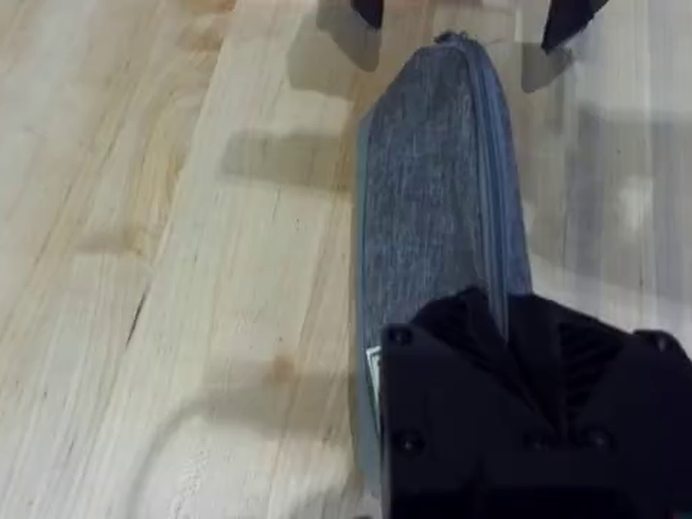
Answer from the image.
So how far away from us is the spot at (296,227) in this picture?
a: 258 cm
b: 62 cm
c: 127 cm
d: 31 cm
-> d
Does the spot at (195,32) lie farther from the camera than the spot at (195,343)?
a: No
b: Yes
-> b
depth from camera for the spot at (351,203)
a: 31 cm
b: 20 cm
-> a
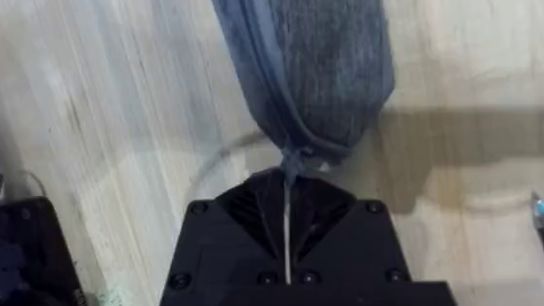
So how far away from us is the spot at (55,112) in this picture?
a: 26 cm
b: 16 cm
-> a
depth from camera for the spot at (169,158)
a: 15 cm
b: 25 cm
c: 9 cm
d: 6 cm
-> b
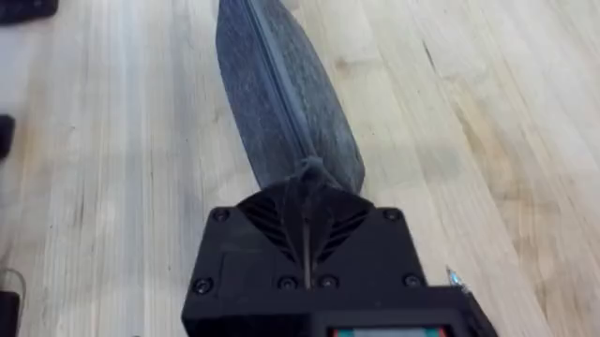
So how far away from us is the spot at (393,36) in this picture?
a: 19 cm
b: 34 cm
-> b
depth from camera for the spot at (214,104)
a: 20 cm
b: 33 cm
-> b
